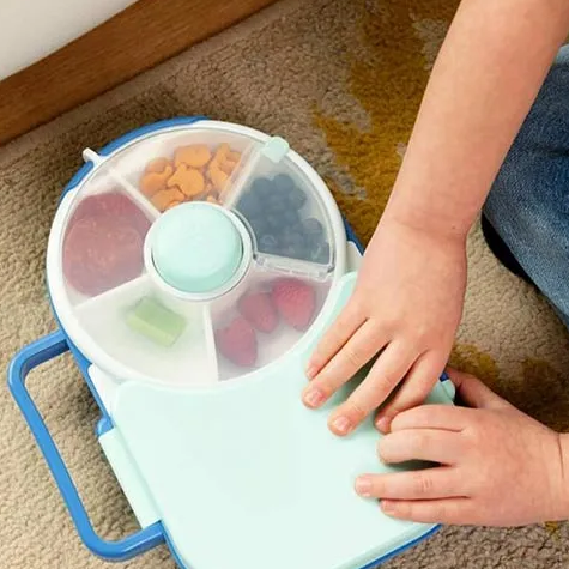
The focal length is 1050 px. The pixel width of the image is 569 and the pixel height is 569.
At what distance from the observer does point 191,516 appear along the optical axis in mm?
643

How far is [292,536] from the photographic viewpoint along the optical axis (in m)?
0.64

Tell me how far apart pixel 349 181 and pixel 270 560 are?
0.32 meters

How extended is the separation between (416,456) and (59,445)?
0.28 m

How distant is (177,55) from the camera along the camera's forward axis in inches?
33.2

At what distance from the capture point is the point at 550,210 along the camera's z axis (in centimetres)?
70

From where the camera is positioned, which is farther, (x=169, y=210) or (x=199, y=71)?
(x=199, y=71)

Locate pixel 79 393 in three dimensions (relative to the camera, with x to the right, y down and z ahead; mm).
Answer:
(-150, 80, 770)

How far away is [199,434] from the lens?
2.15ft

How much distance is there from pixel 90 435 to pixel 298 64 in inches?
13.2

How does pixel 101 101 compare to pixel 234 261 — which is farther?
pixel 101 101

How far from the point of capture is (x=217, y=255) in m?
0.69

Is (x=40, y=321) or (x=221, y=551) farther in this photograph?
(x=40, y=321)

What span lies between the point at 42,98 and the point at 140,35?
9cm

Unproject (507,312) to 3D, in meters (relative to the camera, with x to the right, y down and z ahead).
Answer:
(0.17, 0.02, 0.81)

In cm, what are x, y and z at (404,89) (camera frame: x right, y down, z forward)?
(10, -16, 85)

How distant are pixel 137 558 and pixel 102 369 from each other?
0.49 ft

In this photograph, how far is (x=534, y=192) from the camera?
0.71 metres

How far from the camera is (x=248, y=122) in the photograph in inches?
32.8

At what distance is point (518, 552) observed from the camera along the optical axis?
770 mm

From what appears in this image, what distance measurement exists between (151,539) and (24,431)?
155 millimetres
